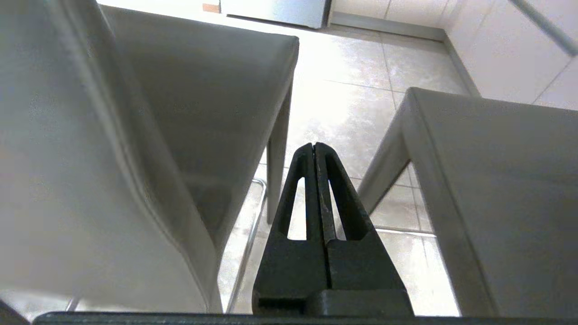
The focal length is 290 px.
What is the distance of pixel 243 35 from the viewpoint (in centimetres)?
44.6

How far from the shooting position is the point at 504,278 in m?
0.23

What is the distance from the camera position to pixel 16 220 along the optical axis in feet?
0.43

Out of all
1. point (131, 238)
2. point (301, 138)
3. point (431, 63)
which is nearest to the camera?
point (131, 238)

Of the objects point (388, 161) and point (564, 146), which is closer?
point (564, 146)

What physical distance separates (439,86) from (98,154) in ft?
5.66

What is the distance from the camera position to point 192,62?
0.38 meters

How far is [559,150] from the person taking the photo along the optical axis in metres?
0.34

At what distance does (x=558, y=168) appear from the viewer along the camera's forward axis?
32.2cm

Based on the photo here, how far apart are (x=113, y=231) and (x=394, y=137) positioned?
39.5 centimetres

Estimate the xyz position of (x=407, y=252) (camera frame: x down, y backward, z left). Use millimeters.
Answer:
(272, -884, -357)

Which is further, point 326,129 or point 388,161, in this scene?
point 326,129

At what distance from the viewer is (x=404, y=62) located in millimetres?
1704

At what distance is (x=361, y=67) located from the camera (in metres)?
1.61

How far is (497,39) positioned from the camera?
127.4cm

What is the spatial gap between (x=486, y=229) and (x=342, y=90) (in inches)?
49.36

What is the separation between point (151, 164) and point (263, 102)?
0.25 m

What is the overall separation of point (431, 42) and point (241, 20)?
122.5 cm

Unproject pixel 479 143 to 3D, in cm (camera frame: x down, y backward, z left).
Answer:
(-2.3, -34.3, -22.4)

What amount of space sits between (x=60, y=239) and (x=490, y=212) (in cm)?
32.9

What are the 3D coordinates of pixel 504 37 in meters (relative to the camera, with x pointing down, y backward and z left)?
(-0.534, -1.234, -0.915)

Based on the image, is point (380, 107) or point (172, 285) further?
point (380, 107)

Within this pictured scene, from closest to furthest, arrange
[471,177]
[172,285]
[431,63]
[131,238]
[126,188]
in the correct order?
[126,188], [131,238], [172,285], [471,177], [431,63]
